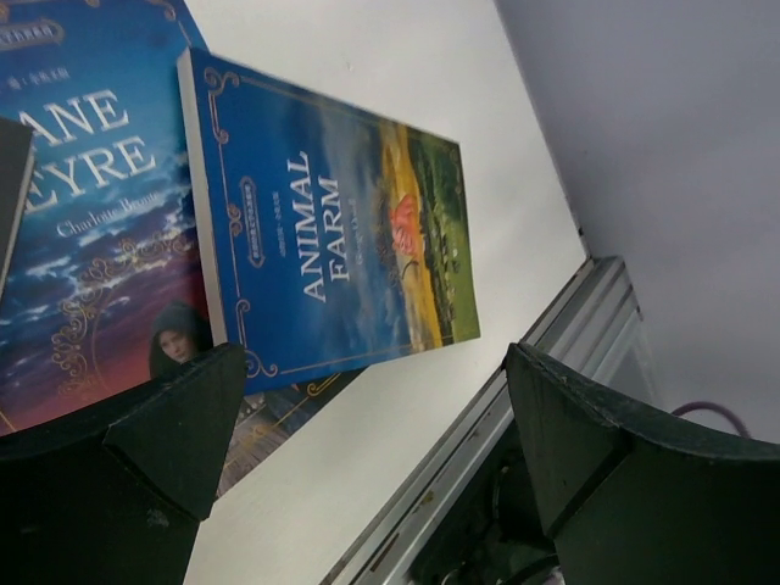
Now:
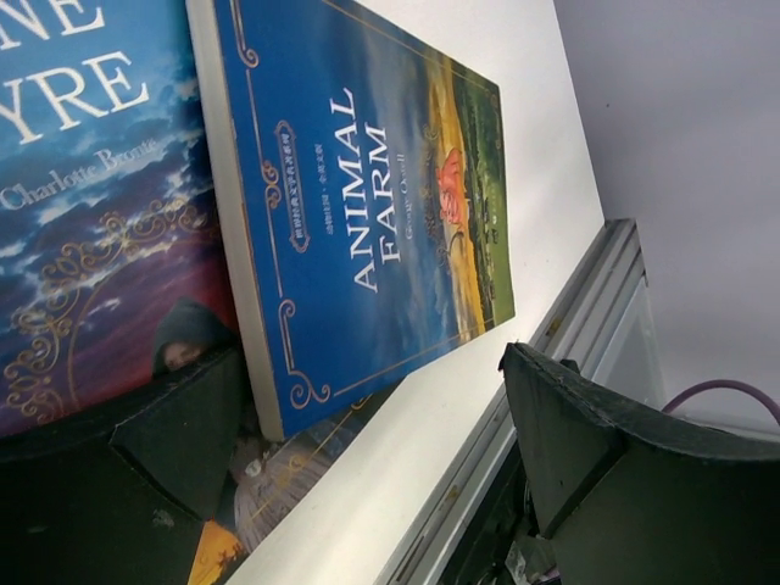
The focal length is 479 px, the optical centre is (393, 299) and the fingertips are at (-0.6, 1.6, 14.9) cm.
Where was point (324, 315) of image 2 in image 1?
[275, 313]
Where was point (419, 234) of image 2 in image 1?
[370, 261]
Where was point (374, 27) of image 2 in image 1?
[330, 107]
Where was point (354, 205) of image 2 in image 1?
[305, 236]
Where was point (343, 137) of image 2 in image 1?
[297, 187]
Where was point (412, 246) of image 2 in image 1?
[362, 270]
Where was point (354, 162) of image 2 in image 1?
[306, 205]
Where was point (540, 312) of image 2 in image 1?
[512, 336]
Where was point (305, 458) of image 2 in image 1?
[266, 429]
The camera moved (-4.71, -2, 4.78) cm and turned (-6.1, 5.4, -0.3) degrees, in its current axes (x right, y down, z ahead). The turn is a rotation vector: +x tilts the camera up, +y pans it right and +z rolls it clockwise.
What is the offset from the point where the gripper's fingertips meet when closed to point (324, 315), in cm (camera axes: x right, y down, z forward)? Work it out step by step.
Match in image 1: (275, 313)
Lens distortion: small
Corrected for the turn = (275, 313) rotated by (6.1, -5.4, 0.3) degrees = (225, 261)
Shift in x = 225 - 324 = -99 px
Pixels from centre = 225 - 393 = -168 px
Depth = (focal length * move right - pixels from centre * move ahead) / shift = (479 * (-4.71) - (-168) * 4.78) / (-99) = (-2256.09 - (-803.04)) / (-99) = -1453.05 / (-99) = 14.7 cm
Right of the camera = (x - centre x) * depth / focal length = (324 - 393) * 14.7 / 479 = -2.1 cm
Down from the camera = (y - centre y) * depth / focal length = (315 - 299) * 14.7 / 479 = 0.5 cm
Offset = (right, down, depth) - fingertips = (-2.1, 0.5, 14.7) - (-0.6, 1.6, 14.9) = (-1.5, -1.1, -0.2) cm
Between the fingers? maybe
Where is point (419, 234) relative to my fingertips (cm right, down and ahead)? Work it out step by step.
Match in image 1: (370, 261)
Lens distortion: small
Corrected for the turn = (370, 261) rotated by (6.1, -5.4, 0.3) degrees = (324, 208)
Shift in x = 324 - 419 = -95 px
Pixels from centre = 324 - 393 = -69 px
Depth = (focal length * move right - pixels from centre * move ahead) / shift = (479 * (-4.71) - (-69) * 4.78) / (-95) = (-2256.09 - (-329.82)) / (-95) = -1926.27 / (-95) = 20.3 cm
Right of the camera = (x - centre x) * depth / focal length = (419 - 393) * 20.3 / 479 = 1.1 cm
Down from the camera = (y - centre y) * depth / focal length = (234 - 299) * 20.3 / 479 = -2.8 cm
Offset = (right, down, depth) - fingertips = (1.1, -2.8, 20.3) - (-0.6, 1.6, 14.9) = (1.7, -4.4, 5.4) cm
Between the fingers? no
